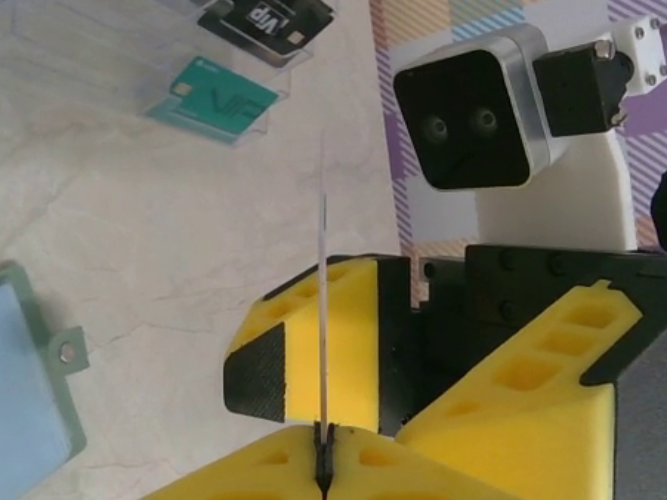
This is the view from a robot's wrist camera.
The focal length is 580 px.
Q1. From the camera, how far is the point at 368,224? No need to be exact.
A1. 634 mm.

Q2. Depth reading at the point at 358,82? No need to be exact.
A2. 649 mm.

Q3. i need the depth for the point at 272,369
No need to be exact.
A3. 161 mm.

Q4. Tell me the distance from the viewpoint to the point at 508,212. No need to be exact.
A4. 180 mm.

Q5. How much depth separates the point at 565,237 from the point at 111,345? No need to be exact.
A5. 161 mm.

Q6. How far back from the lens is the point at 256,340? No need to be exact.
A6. 157 mm.

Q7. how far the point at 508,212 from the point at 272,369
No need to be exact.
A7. 86 mm.

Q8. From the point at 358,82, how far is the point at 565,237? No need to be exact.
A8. 515 mm.

